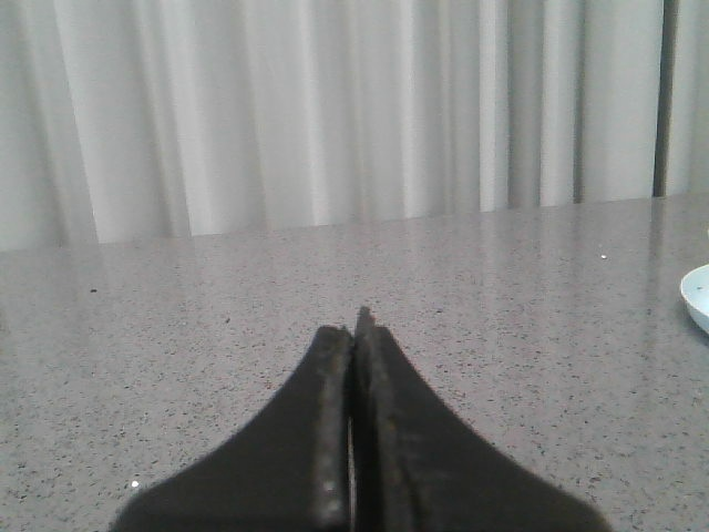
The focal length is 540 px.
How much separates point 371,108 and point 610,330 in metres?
0.456

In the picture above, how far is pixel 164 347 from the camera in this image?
1.363 ft

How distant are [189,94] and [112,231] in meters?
0.220

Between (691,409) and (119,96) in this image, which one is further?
(119,96)

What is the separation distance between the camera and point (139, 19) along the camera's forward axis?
2.301 ft

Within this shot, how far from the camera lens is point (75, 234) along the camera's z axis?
2.522 feet

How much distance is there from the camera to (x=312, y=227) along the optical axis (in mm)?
755

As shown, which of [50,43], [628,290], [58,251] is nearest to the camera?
[628,290]

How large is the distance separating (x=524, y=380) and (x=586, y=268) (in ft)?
0.724

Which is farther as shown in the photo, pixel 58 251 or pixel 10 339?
pixel 58 251

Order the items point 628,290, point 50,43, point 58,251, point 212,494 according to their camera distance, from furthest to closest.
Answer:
1. point 58,251
2. point 50,43
3. point 628,290
4. point 212,494

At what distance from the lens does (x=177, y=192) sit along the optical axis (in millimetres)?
760

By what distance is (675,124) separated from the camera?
2.484 ft

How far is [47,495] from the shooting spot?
263mm

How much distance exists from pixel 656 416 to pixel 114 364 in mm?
349

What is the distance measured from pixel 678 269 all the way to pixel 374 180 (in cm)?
39.4

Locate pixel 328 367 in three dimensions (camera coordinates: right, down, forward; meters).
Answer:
(-0.005, 0.023, 0.099)

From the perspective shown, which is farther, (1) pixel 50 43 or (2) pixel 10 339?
(1) pixel 50 43

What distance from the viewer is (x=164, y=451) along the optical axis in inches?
11.41

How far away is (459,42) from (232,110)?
0.313 metres

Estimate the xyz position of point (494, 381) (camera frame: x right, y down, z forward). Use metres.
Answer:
(0.084, 0.085, 0.329)

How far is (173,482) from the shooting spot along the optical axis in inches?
2.43

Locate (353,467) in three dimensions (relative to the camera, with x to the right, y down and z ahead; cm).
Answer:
(0.0, 4.4, 10.6)
